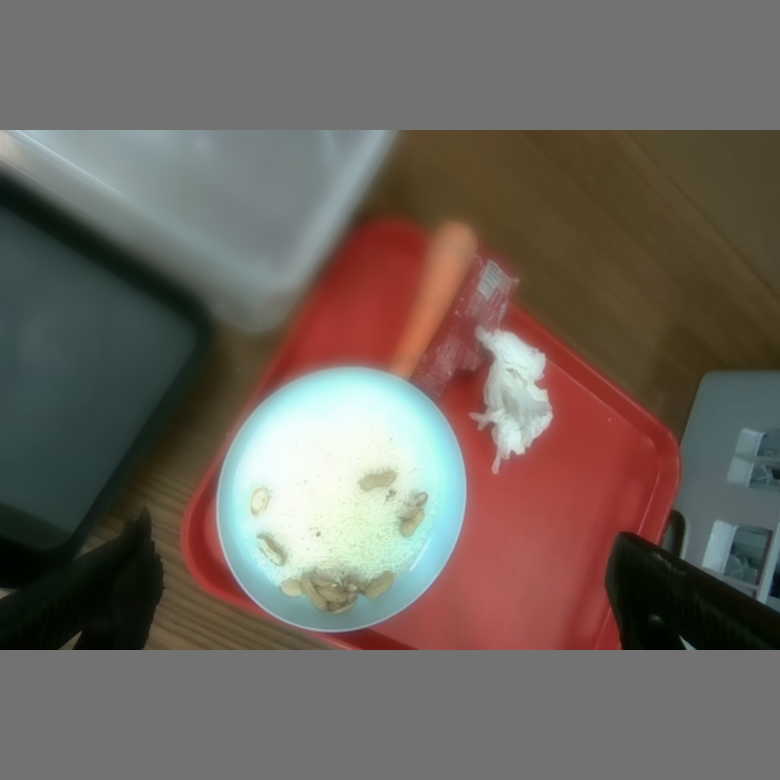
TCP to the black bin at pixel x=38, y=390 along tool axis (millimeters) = 181
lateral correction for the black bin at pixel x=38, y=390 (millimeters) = left by 209
